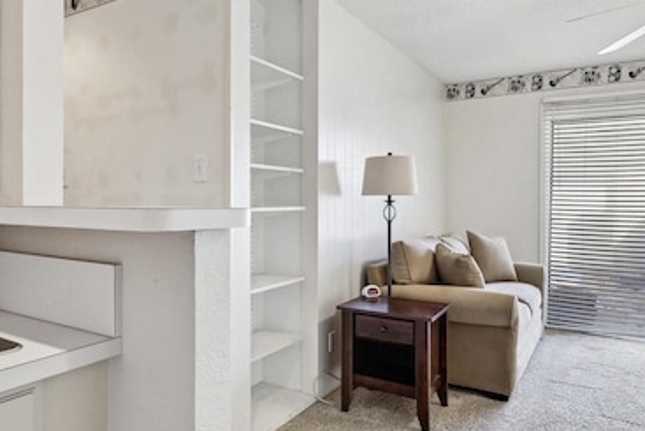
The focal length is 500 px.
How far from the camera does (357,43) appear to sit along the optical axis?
10.8 feet

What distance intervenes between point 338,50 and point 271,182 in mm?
899

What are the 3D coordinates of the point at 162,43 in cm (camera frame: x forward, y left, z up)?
(236, 79, 84)

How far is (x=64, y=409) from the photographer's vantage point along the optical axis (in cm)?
103

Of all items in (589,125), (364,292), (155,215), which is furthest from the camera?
(589,125)

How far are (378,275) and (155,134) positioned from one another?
1672 mm

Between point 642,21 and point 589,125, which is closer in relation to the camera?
point 642,21

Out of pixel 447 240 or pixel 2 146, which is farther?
pixel 447 240

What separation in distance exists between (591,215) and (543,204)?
0.37 m

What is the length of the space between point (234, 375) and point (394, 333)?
85 centimetres

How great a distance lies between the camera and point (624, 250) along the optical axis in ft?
14.8

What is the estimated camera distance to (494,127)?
495cm

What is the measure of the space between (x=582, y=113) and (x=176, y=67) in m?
3.73

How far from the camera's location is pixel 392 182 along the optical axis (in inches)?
117

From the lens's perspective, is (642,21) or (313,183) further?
(642,21)

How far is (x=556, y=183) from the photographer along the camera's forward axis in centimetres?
475

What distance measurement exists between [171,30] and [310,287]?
1523 mm

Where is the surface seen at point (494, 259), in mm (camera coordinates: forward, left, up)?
(4027, -1290, -333)

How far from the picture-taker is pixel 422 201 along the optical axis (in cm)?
453

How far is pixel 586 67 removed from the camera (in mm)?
4594

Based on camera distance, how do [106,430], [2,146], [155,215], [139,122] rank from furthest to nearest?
[139,122] → [2,146] → [106,430] → [155,215]

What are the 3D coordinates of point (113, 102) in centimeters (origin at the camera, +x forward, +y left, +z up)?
(253, 111, 60)

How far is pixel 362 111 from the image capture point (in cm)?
337
